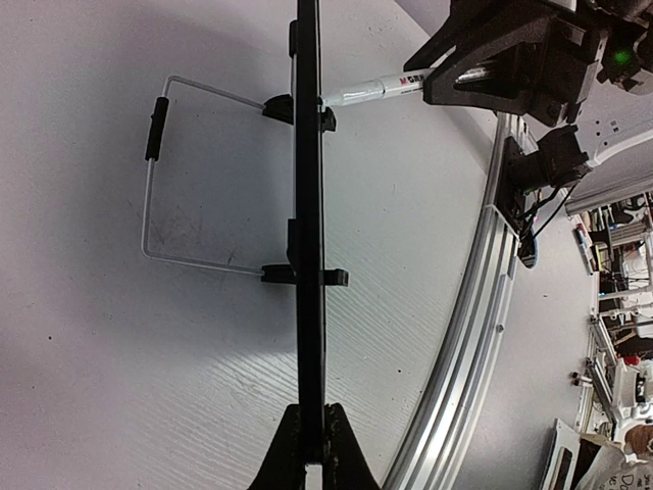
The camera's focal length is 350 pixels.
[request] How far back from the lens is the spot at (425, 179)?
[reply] The depth is 42.5 cm.
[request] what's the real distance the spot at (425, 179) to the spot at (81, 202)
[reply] Close to 38.0 cm.
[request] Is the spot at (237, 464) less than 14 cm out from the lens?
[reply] Nope
